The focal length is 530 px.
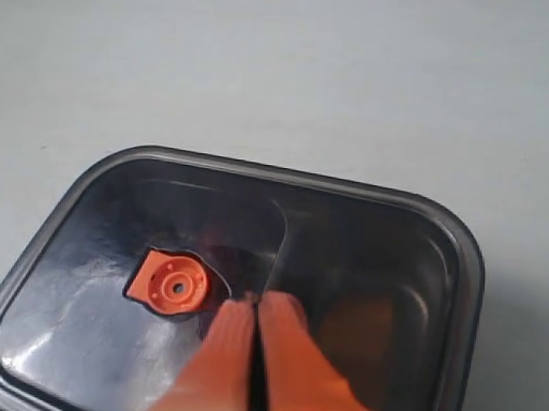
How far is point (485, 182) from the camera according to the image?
1.120 ft

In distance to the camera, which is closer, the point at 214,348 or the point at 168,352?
the point at 214,348

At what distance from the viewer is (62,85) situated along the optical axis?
0.52m

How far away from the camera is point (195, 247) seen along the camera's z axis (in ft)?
0.93

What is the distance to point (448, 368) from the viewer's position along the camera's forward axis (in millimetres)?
203

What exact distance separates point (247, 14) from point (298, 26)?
62mm

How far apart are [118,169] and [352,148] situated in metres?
0.17

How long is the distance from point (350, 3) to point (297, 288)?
327mm

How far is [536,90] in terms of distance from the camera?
1.231ft

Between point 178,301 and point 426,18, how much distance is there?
0.33m

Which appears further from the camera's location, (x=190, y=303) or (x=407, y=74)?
(x=407, y=74)

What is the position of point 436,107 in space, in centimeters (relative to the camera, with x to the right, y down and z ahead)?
(11.8, -7.1, 38.7)

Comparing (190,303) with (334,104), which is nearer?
(190,303)

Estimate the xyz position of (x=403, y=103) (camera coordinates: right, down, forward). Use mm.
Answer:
(97, -77, 398)

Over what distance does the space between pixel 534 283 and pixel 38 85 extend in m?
0.47

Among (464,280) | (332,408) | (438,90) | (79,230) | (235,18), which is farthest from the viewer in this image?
(235,18)

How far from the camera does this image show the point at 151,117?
1.497 ft

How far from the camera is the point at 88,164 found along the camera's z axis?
1.437 ft

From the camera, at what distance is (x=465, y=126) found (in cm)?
37.1

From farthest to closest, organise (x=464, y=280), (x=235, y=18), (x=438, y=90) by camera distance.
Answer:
(x=235, y=18)
(x=438, y=90)
(x=464, y=280)

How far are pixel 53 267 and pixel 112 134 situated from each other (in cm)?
19.4

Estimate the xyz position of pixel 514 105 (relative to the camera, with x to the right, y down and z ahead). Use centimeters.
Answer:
(16.6, -7.0, 37.2)

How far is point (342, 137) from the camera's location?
0.39m
